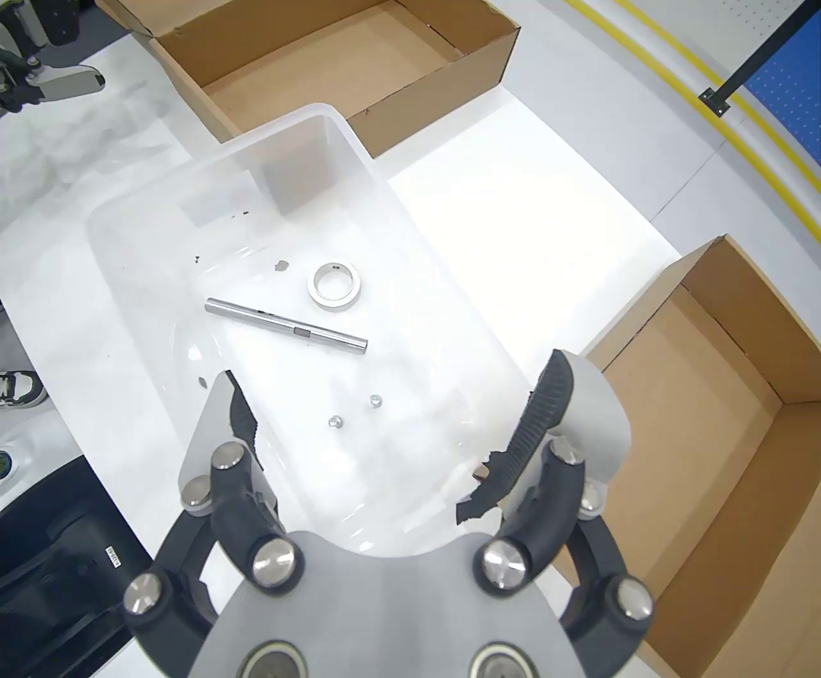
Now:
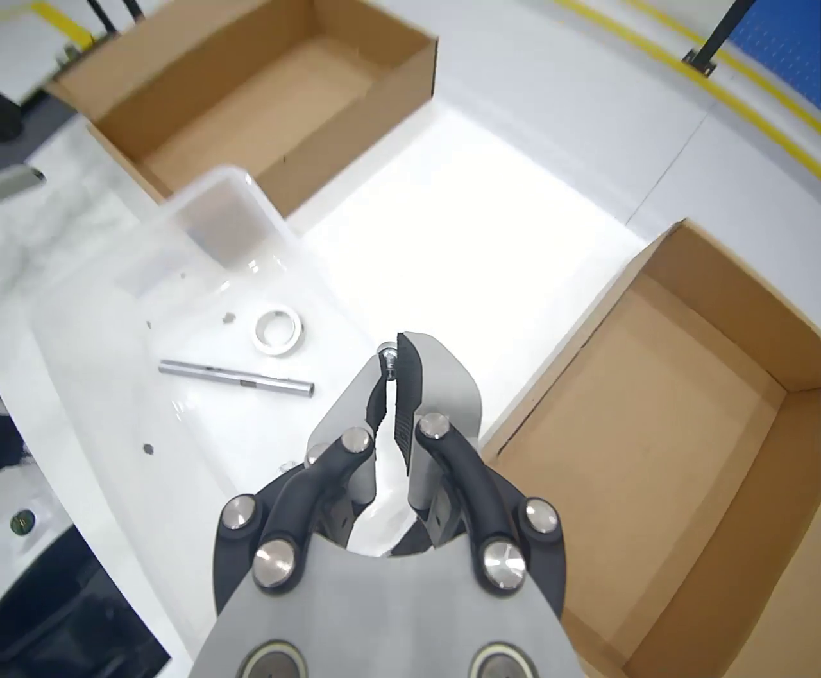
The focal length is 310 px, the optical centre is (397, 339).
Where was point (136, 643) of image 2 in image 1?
[108, 602]
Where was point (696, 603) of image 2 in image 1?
[702, 578]
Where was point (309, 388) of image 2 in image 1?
[364, 344]
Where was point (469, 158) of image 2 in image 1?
[529, 148]
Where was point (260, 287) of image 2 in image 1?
[317, 239]
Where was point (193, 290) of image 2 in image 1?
[249, 231]
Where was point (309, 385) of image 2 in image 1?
[364, 342]
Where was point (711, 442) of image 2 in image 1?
[720, 438]
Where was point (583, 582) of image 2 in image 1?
hidden
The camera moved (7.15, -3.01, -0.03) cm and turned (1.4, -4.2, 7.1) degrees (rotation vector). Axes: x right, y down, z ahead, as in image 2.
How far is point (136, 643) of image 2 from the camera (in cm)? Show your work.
In image 1: (108, 602)
Lens distortion: too large to triangulate
Depth by eye ≈ 52.3 cm
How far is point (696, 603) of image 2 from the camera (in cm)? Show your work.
In image 1: (702, 578)
Lens distortion: too large to triangulate
Depth by eye ≈ 21.4 cm
